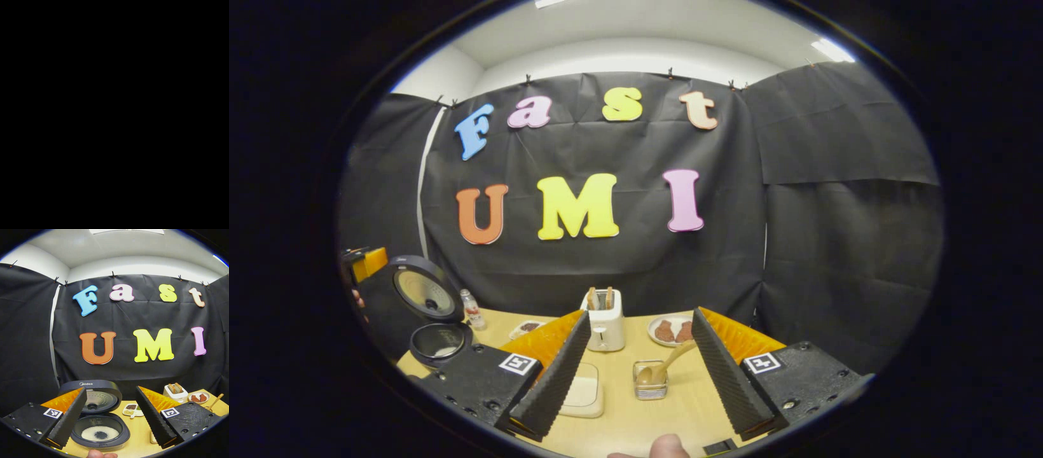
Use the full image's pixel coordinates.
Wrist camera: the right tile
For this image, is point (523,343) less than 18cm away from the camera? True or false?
true
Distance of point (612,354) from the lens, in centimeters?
Close to 53.6cm.
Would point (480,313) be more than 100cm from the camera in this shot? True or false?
false
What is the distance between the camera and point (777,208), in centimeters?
The camera is 88.4cm from point (777,208).
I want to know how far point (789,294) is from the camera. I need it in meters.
Roughly 0.764m from the viewpoint.
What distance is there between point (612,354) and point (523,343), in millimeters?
~579mm
